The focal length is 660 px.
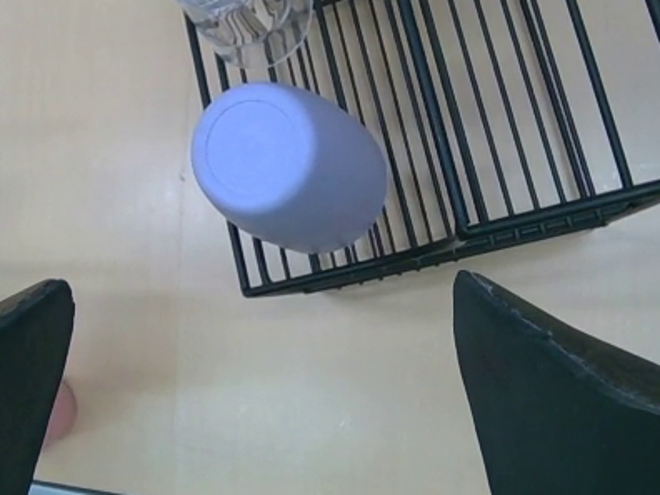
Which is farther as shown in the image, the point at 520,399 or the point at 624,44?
the point at 624,44

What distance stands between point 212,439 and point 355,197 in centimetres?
29.9

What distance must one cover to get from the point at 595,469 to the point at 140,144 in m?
0.50

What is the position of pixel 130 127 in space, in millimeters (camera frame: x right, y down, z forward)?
(-166, -100, 535)

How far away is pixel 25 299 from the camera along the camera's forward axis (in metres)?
0.12

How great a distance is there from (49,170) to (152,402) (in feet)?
0.71

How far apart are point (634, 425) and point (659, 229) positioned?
41.7 cm

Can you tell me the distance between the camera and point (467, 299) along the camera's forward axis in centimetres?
14.0

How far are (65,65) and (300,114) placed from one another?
15.30 inches

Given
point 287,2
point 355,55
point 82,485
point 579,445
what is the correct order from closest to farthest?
point 579,445, point 287,2, point 355,55, point 82,485

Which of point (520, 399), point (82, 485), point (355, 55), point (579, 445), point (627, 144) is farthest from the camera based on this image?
point (82, 485)

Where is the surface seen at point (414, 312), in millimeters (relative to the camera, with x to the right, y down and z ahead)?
(60, 46, 482)

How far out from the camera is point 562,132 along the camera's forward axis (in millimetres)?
459

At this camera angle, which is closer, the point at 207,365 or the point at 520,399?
the point at 520,399

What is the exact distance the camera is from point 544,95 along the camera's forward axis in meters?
0.46

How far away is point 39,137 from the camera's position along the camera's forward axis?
0.55 meters

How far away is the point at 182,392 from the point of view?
51.9cm

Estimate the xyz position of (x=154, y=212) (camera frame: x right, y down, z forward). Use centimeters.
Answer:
(-14.4, -2.9, 52.8)

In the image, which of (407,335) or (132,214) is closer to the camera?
(407,335)

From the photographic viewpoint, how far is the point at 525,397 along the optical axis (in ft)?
0.36

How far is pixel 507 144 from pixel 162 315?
294mm

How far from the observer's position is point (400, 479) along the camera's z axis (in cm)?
48.1

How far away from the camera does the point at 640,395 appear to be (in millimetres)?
83
